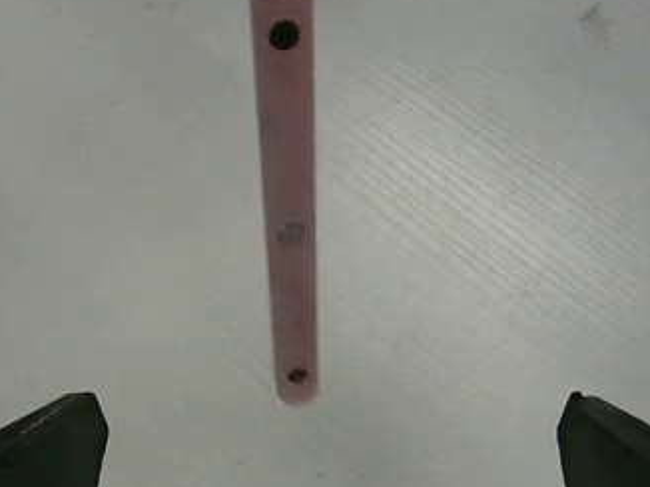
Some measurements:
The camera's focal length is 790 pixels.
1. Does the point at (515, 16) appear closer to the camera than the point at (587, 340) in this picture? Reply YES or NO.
NO.
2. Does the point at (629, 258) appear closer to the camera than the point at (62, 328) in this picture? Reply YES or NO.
YES.
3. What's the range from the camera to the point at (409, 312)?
357 mm.
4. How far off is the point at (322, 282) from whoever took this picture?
372 mm.
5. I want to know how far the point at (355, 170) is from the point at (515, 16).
107 mm.
